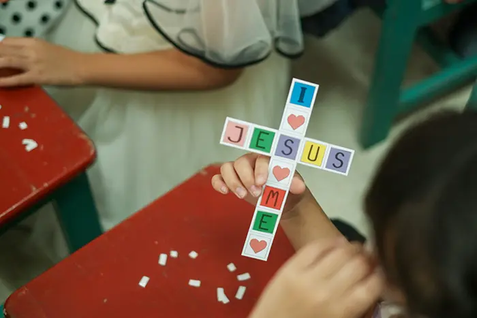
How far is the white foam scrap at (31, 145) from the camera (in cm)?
73.8
